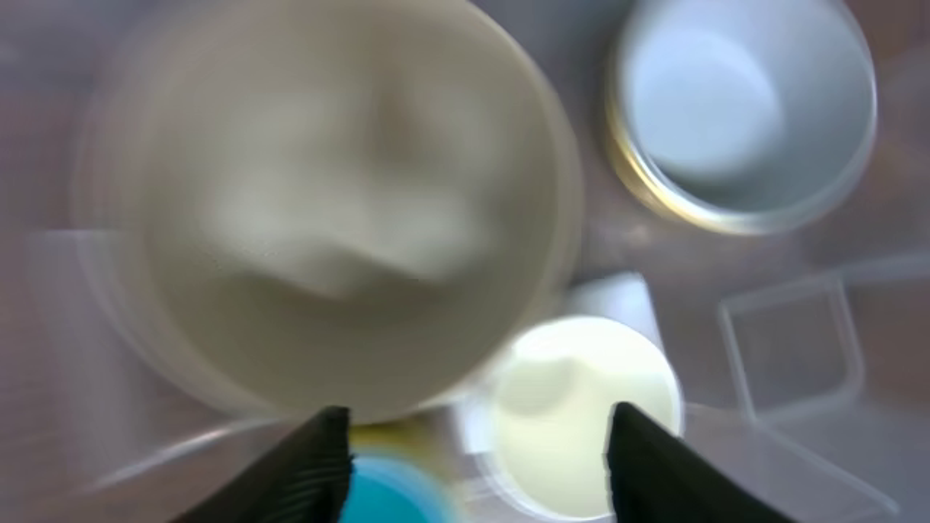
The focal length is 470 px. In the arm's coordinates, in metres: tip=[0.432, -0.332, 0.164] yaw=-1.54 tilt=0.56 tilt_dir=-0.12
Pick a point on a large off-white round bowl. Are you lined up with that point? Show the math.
Large off-white round bowl: pixel (276, 350)
Where the gripper would land: (444, 372)
Offset right in the picture ≈ -0.070 m
Offset up in the picture ≈ 0.006 m
Picture right, in the arm's axes = (cos(yaw), sin(yaw)) = (cos(-1.54), sin(-1.54)) = (0.031, -1.000)
Picture up, in the arm's axes = (-sin(yaw), cos(yaw)) = (1.000, 0.031)
Move = offset right × picture right + offset up × picture up = -0.070 × (0.031, -1.000) + 0.006 × (1.000, 0.031) = (0.004, 0.070) m
New position = tip + move = (0.432, -0.332) + (0.004, 0.070) = (0.436, -0.262) m
Distance to move = √(0.004² + 0.070²) = 0.070 m
Lined up (within 0.02 m)? 0.070 ≥ 0.02, so no
